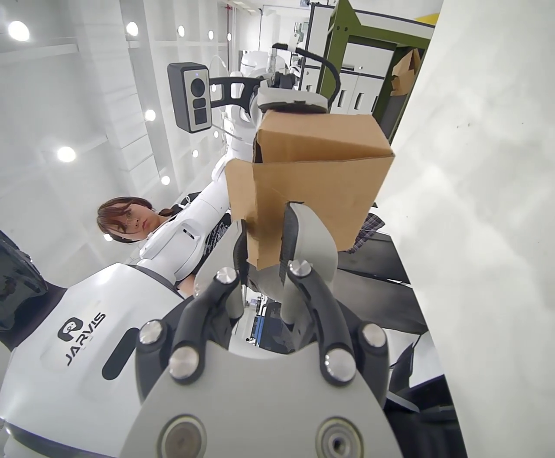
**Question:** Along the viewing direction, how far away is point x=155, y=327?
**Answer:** Around 68 mm.

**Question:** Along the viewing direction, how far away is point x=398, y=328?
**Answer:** Around 693 mm.

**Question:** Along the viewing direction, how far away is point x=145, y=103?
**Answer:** Around 3905 mm.

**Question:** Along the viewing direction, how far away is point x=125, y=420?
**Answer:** Around 250 mm.

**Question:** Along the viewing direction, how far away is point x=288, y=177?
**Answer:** Around 128 mm.

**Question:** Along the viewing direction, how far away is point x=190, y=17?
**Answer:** Around 3932 mm.

